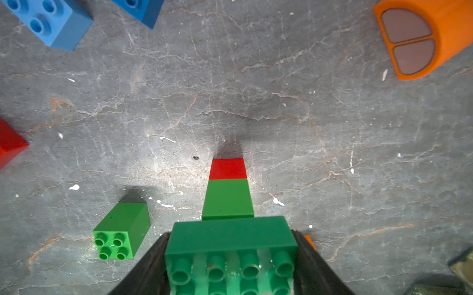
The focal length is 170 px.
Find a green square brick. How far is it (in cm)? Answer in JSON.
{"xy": [227, 198], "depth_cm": 11.4}
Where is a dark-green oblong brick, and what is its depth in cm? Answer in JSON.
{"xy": [230, 235], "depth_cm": 8.3}
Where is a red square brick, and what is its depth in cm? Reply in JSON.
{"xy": [227, 168], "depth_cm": 15.2}
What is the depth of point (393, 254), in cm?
22.0
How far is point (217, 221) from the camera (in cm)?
9.0
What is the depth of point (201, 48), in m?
0.14
